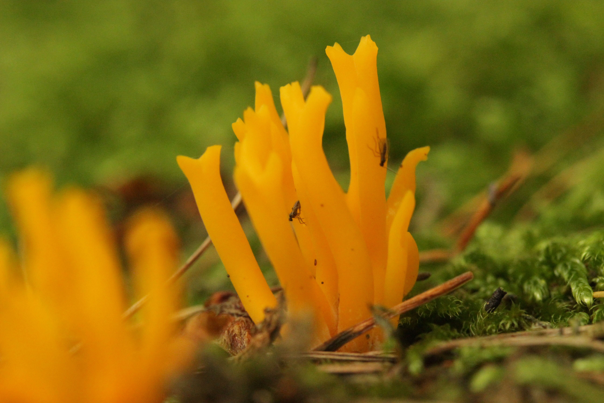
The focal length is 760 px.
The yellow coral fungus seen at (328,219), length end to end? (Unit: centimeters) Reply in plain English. In the real world, the longest dimension of the yellow coral fungus seen at (328,219) is about 3.4 centimeters.
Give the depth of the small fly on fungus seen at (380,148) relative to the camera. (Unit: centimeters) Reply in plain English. Relative to the camera, the small fly on fungus seen at (380,148) sits at a depth of 8.6 centimeters.
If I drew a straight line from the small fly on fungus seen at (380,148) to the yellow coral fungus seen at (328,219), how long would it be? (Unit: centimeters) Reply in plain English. As the crow flies, the small fly on fungus seen at (380,148) to the yellow coral fungus seen at (328,219) is 1.0 centimeters.
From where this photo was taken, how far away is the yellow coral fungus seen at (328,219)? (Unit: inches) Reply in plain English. Seen from the camera, the yellow coral fungus seen at (328,219) lies at a depth of 3.3 inches.
